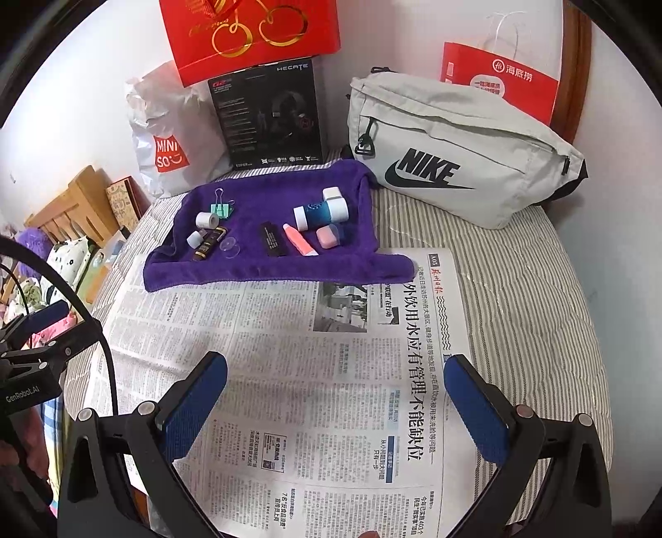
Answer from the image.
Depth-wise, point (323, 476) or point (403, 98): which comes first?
point (323, 476)

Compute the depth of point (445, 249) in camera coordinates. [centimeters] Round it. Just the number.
32

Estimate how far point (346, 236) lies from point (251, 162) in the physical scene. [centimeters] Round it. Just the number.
32

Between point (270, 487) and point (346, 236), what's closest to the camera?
point (270, 487)

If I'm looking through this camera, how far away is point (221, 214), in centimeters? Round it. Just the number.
40

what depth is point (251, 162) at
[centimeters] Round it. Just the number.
50

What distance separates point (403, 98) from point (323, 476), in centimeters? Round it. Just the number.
50

